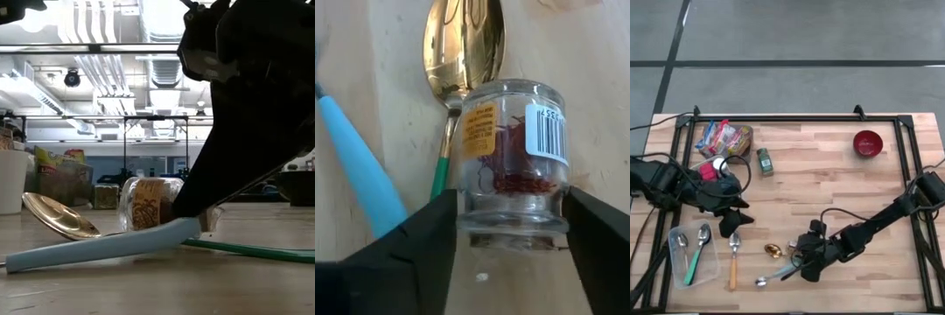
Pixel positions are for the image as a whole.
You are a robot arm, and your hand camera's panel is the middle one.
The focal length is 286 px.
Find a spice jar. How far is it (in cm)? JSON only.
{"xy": [514, 162], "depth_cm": 9.0}
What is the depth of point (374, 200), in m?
0.121
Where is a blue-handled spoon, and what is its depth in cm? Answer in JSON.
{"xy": [341, 149], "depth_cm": 13.4}
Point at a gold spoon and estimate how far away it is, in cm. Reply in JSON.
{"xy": [463, 35], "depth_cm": 13.2}
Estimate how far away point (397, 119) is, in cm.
14.4
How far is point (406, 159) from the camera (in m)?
0.136
